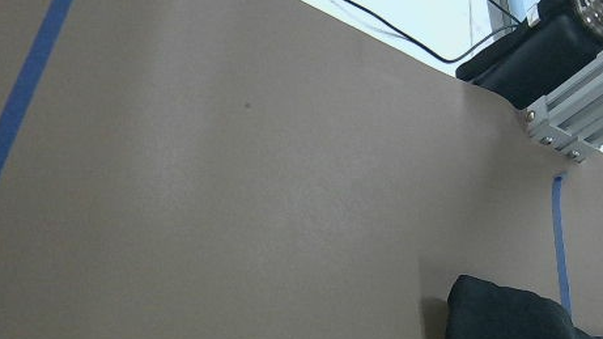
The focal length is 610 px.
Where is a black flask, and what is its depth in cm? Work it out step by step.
Pixel: (561, 34)
Opposite edges: (534, 7), (582, 67)
Span in the image = √((582 − 534)² + (67 − 7)²) = 77 px
Physical span ≈ 6.4 cm
Depth = focal length × physical span / span in the image = 610 × 6.4 / 77 = 50.7 cm
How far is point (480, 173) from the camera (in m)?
0.487
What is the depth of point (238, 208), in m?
0.363
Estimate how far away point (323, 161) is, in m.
0.410
